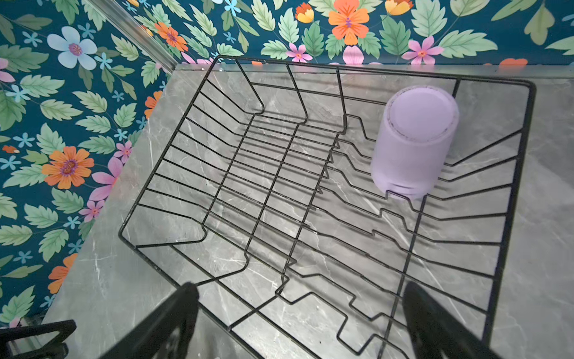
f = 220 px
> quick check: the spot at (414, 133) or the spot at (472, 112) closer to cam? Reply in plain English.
That would be the spot at (414, 133).
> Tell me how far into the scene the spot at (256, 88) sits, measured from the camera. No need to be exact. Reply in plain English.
Maybe 504mm.
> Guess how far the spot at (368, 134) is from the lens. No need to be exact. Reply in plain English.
Looks like 360mm.
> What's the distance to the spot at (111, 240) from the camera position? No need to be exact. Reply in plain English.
The depth is 545mm.
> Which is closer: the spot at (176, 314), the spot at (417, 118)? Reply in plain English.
The spot at (176, 314) is closer.
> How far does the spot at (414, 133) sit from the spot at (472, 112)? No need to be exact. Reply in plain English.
About 215mm apart.
